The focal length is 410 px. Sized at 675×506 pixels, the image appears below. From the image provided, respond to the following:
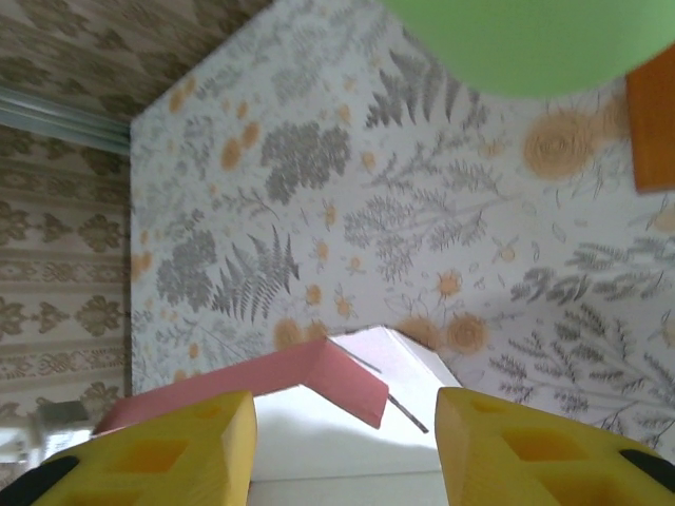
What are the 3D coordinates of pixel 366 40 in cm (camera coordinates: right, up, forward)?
(2.4, 19.6, 37.9)

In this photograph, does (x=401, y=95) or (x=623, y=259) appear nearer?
(x=623, y=259)

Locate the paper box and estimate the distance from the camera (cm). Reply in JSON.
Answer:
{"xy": [316, 382], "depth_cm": 16.1}

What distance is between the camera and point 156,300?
1.958 ft

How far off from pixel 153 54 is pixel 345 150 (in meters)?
0.370

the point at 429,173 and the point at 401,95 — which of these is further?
the point at 401,95

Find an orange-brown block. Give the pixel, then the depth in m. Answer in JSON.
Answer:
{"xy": [652, 127], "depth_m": 0.222}

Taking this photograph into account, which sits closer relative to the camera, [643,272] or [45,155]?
[643,272]

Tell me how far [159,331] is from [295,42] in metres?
0.423

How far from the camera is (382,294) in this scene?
0.347 metres

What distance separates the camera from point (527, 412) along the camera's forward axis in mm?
76

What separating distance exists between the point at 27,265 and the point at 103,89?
295mm

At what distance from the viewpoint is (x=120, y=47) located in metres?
0.550

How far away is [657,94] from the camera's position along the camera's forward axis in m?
0.221

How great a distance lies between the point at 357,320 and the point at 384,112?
0.184 metres

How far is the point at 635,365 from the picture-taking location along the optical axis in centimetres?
23.3

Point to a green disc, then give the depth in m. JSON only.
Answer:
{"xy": [527, 42], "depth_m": 0.096}

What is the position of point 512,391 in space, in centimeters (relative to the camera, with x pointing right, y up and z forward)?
(11.5, -9.3, 27.4)

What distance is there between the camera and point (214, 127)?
0.531 metres

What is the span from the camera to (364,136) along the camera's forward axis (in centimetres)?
37.2
